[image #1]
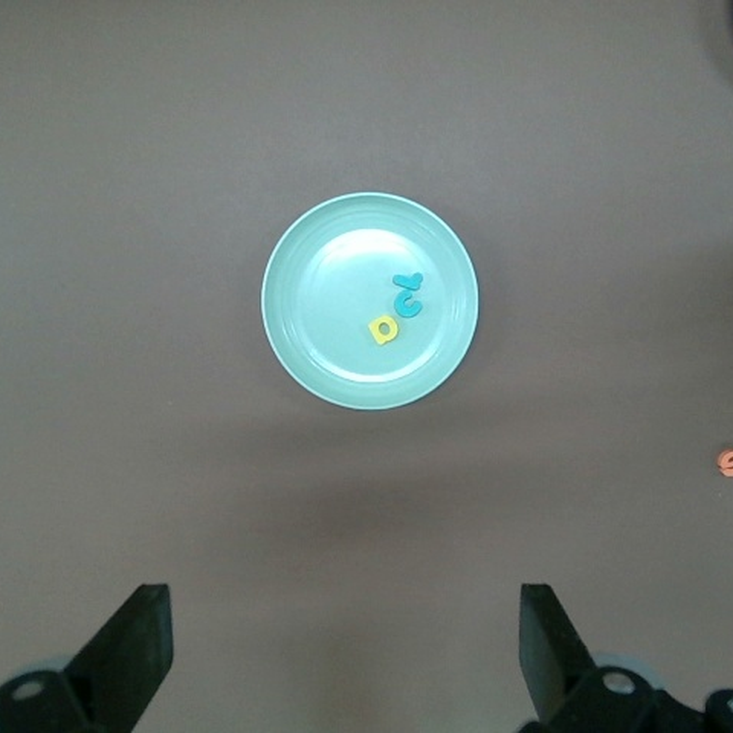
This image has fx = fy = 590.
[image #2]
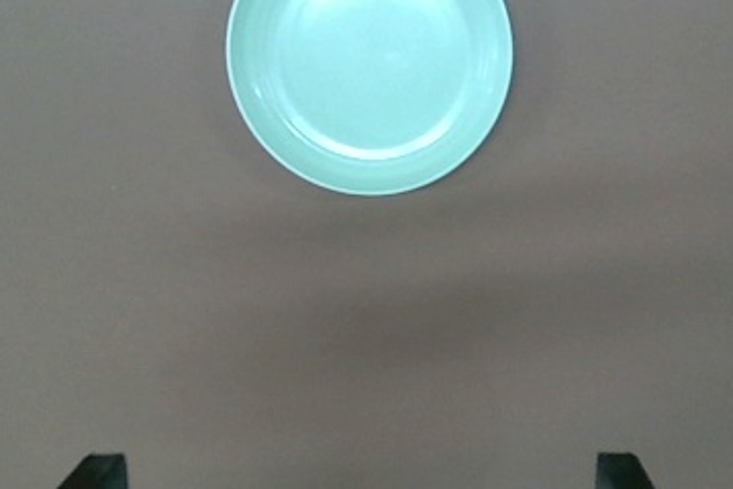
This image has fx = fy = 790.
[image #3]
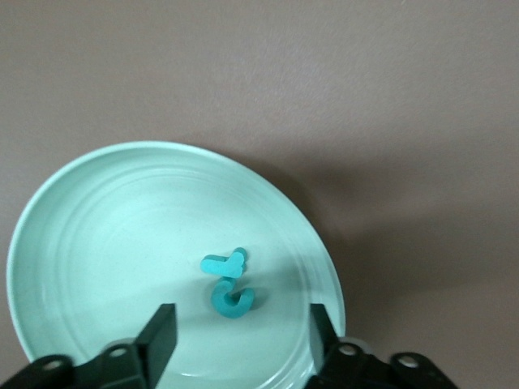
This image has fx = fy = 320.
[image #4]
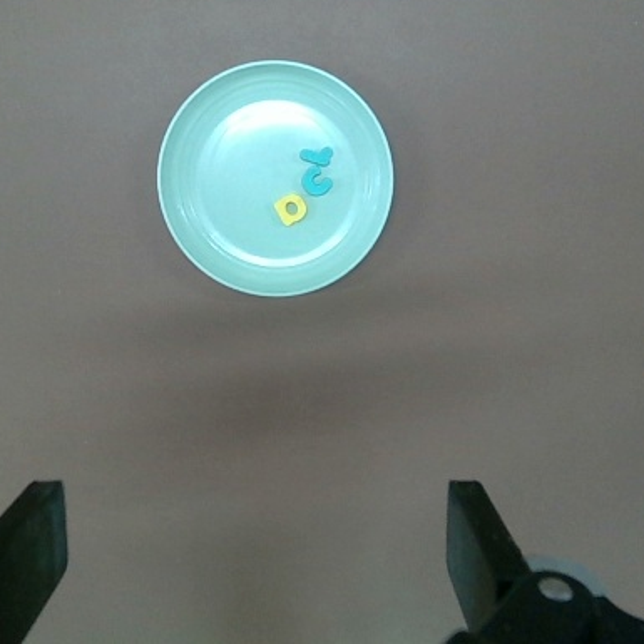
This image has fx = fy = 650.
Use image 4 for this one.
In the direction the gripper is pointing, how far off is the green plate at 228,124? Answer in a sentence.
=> Moving straight along its axis, the tool tip reaches the level of the green plate at 228,124 after 40.3 cm.
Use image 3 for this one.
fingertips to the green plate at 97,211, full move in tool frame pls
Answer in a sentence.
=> The three-part move needed to put the fingertips on the green plate at 97,211 is 8.7 cm left, 5.2 cm up and 2.6 cm forward.
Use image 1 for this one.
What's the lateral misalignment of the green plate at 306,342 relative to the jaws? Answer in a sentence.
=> In the left-right direction, the green plate at 306,342 is displaced from the claw by 6.5 cm left.
